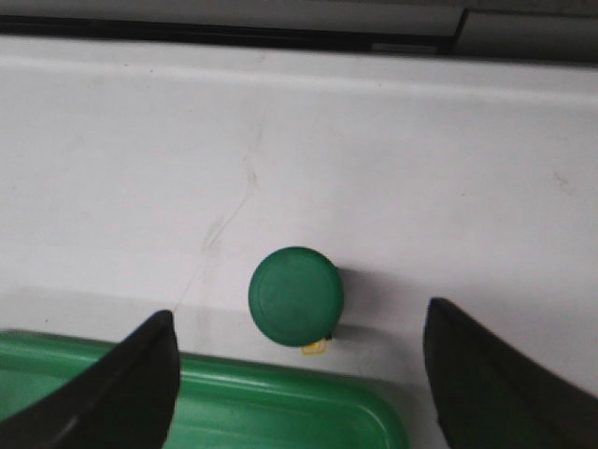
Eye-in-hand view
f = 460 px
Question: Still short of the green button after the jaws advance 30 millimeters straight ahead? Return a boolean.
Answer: true

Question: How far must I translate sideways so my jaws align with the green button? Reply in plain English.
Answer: For the green button: 4 millimeters left.

